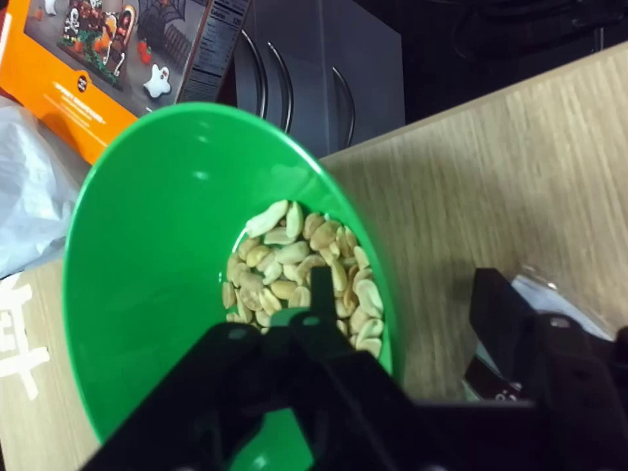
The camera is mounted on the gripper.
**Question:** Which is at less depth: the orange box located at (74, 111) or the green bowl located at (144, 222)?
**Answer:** the green bowl

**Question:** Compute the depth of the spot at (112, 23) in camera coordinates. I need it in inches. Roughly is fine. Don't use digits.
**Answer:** twenty-one inches

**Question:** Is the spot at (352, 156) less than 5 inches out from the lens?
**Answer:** nope

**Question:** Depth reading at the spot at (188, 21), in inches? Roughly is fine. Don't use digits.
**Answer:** eighteen inches

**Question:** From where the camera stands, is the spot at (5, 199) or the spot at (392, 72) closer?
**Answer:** the spot at (5, 199)

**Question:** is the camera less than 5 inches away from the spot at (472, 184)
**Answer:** nope

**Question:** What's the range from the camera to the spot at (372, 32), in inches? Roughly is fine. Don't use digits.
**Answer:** thirty-six inches

